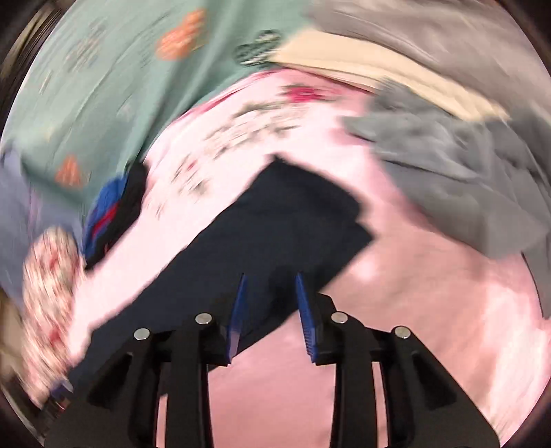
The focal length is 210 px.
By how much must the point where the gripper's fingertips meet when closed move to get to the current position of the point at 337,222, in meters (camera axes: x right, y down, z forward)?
(0.049, -0.039, 0.029)

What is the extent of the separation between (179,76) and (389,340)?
64.5cm

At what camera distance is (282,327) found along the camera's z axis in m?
0.141

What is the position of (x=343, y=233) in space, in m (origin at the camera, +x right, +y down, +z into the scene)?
(0.053, 0.006, 0.154)

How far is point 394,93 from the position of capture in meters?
0.190

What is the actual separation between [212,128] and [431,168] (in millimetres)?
418

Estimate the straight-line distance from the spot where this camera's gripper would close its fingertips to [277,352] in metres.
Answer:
0.054

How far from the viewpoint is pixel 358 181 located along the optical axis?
186mm

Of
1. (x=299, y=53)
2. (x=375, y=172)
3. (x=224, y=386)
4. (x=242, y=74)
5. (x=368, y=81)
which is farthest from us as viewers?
(x=242, y=74)

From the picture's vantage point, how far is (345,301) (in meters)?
0.131

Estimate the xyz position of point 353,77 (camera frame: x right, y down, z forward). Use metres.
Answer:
(0.130, -0.238, 0.263)

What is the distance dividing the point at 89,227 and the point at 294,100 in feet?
1.799

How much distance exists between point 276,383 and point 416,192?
0.586 ft

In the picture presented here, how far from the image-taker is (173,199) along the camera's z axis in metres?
0.346

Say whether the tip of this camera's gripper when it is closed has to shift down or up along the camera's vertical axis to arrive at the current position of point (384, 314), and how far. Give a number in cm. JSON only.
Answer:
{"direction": "down", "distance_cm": 1.9}

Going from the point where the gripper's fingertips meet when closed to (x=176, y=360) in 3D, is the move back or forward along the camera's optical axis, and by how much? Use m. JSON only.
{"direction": "back", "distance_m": 0.076}

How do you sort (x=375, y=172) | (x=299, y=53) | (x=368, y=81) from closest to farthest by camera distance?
1. (x=375, y=172)
2. (x=368, y=81)
3. (x=299, y=53)

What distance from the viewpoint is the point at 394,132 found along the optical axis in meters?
0.179

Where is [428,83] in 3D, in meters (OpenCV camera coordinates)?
(0.184, -0.166, 0.155)

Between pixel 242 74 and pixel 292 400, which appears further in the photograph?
pixel 242 74

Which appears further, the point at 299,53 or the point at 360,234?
the point at 299,53

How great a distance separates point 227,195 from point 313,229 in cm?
15.2

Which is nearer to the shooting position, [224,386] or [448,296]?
[448,296]

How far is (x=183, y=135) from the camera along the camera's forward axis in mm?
466

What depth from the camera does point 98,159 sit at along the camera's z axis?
49.4cm

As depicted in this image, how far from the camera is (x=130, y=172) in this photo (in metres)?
0.431

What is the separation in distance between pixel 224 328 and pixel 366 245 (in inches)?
4.62
